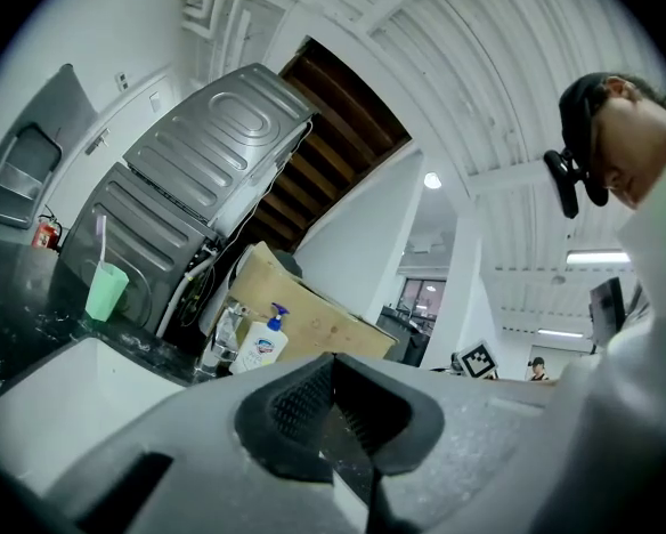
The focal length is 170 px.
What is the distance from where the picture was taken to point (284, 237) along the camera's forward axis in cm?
230.7

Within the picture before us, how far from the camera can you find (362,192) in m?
1.927

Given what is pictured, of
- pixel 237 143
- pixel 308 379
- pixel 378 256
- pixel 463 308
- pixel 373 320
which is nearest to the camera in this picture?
pixel 308 379

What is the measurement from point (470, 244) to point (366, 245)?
1160 millimetres

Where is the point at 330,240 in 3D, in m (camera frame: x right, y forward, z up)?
(-0.031, 1.830, 0.289)

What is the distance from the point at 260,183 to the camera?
78.1 cm

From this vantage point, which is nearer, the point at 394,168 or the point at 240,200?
the point at 240,200

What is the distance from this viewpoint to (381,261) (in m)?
1.014

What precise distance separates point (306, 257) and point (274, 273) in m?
1.711

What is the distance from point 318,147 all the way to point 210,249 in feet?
4.790

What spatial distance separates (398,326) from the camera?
3.900ft

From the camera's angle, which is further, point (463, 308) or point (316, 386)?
point (463, 308)

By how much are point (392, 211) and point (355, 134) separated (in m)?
0.944

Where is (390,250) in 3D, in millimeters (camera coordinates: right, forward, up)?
(348, 1009, 101)

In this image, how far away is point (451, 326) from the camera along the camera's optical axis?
121.9 cm

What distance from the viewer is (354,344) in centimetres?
51.6

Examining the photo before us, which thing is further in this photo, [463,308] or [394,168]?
[394,168]

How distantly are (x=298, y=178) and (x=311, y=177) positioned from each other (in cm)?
18.5

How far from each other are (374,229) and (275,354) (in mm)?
1117

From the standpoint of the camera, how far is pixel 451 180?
4.530 ft

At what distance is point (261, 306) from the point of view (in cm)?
38.8

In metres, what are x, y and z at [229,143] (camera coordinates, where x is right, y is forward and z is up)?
(-0.414, 0.545, 0.499)

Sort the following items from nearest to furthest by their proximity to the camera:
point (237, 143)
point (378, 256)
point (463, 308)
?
point (237, 143)
point (378, 256)
point (463, 308)
